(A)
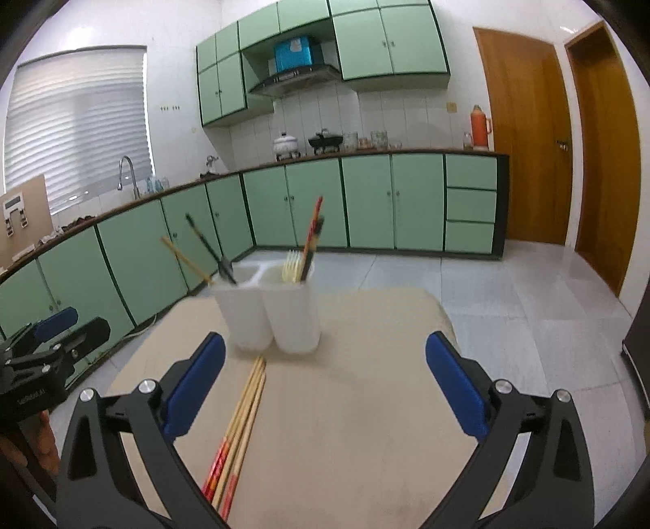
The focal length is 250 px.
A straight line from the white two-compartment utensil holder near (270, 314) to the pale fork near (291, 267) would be 0.08 metres long.
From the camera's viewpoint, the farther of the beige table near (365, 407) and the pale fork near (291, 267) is the pale fork.
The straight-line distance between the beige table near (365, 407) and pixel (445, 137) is 2.15 metres.
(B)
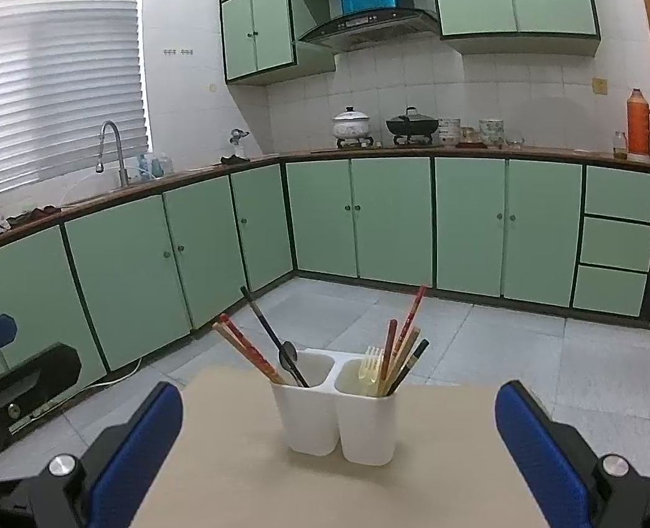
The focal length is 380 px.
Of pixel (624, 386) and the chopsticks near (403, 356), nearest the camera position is the chopsticks near (403, 356).
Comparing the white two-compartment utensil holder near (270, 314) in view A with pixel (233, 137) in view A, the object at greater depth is pixel (233, 137) in view A.
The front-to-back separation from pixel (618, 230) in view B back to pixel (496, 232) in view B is 0.36 metres.
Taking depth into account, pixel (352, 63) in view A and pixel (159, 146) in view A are 1.76 metres apart.
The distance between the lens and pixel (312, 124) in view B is 2.66 metres.
